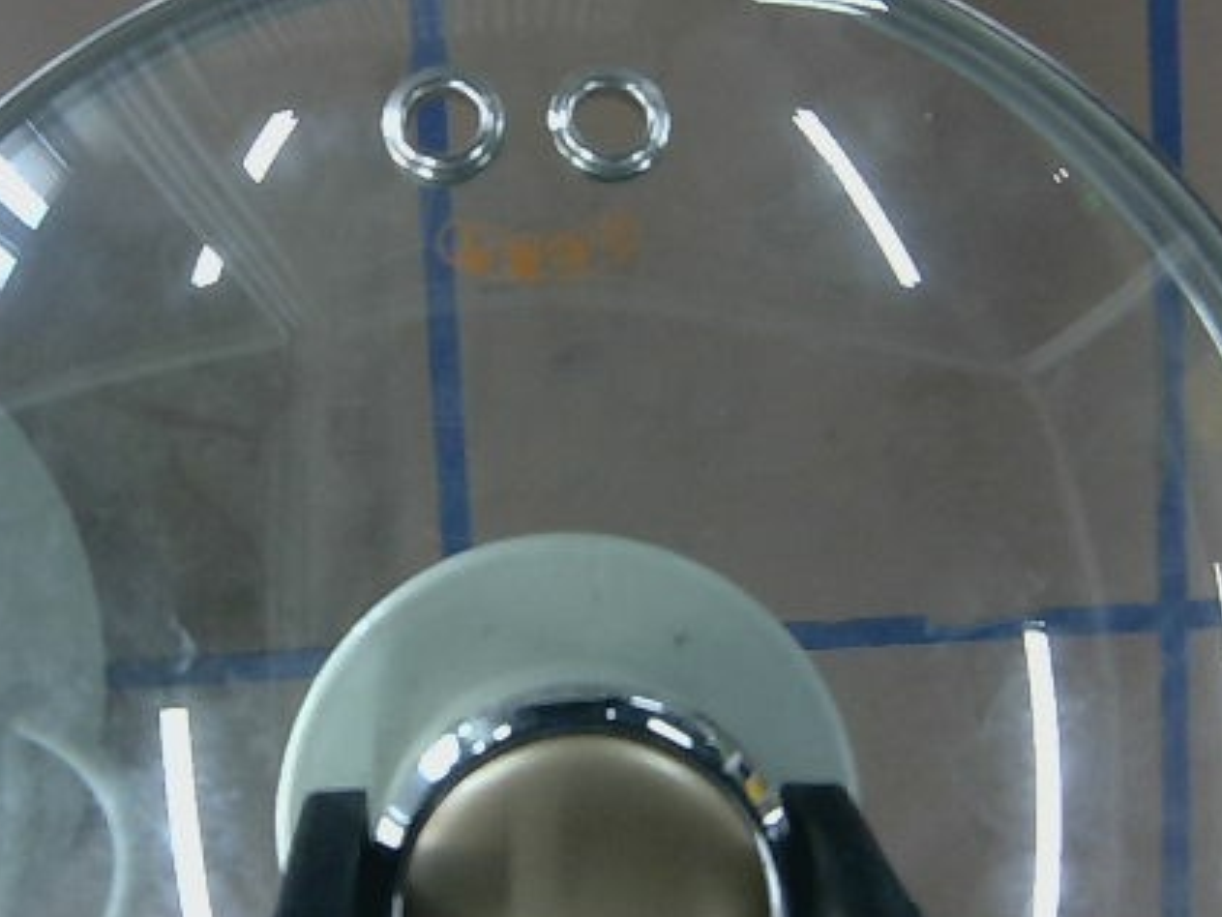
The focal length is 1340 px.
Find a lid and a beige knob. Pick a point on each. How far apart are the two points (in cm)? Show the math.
Lid: pixel (982, 549), depth ≈ 39.9 cm
Beige knob: pixel (584, 892), depth ≈ 13.6 cm
Offset in the image plane ≈ 13.8 cm
Depth offset = 39.9 - 13.6 = 26.3 cm
Total distance = √(offset in the image plane² + depth offset²) = √(13.8² + 26.3²) = 29.7 cm
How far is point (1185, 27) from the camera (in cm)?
42.8
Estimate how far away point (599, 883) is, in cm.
13.6
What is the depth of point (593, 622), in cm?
15.5
